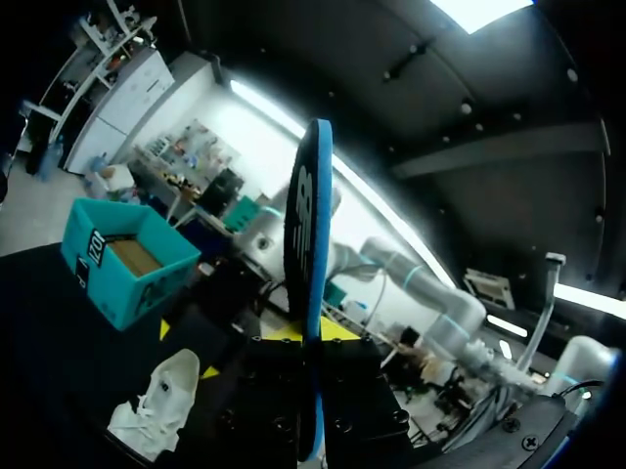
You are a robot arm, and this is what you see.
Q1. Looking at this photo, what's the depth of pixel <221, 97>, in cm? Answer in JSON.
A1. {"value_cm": 280}

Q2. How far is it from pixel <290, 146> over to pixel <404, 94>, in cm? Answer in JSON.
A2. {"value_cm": 197}

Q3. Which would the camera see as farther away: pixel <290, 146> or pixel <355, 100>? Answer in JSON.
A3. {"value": "pixel <290, 146>"}

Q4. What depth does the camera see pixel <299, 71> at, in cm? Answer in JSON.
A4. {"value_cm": 250}

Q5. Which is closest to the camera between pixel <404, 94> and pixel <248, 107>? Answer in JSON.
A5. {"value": "pixel <404, 94>"}

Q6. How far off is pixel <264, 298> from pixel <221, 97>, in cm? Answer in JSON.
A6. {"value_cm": 364}

